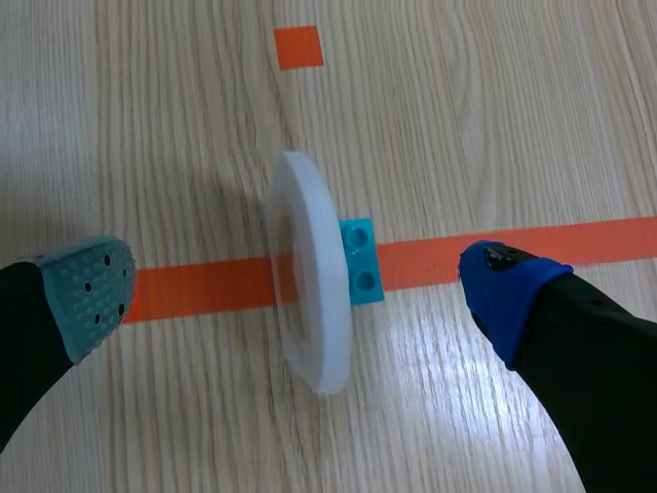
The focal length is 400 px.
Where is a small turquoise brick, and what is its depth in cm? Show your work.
Location: (365, 288)
Edges: (356, 218), (368, 303)
Apparent size = sqrt((368 - 356)^2 + (303 - 218)^2) = 86 px
Physical size: about 3.1 cm
Distance = focal length * physical size / apparent size = 400 * 3.1 / 86 = 14.4 cm
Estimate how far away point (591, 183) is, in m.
0.193
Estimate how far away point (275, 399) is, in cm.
15.5
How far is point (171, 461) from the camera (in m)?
0.146
